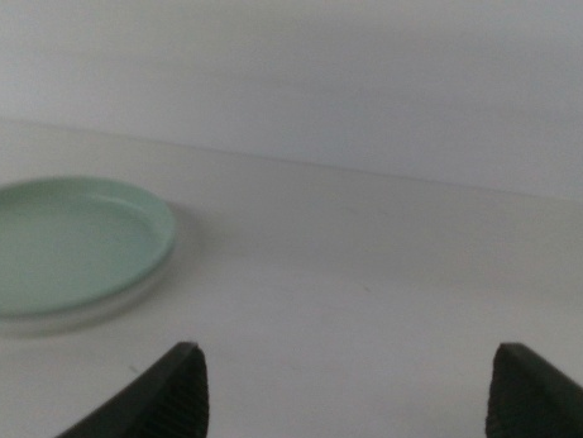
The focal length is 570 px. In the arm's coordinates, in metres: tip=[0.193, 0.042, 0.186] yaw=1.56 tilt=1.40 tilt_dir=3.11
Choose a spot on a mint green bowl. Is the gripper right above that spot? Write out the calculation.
Mint green bowl: at (42, 247)
Going straight down, the gripper lands: below the image
Gap right in the image ≈ -0.211 m
Gap up in the image ≈ 0.291 m
Image right, in the arm's axes = (cos(yaw), sin(yaw)) = (cos(1.56), sin(1.56)) = (0.011, 1.000)
Image up, in the arm's axes = (-sin(yaw), cos(yaw)) = (-1.000, 0.011)
Move = gap right × image right + gap up × image up = -0.211 × (0.011, 1.000) + 0.291 × (-1.000, 0.011) = (-0.293, -0.208) m
Goal = tip + move = (0.193, 0.042) + (-0.293, -0.208) = (-0.100, -0.166) m
Length of the move = √((-0.293)² + (-0.208)²) = 0.359 m
Lined up (within 0.02 m)? 0.359 ≥ 0.02, so no
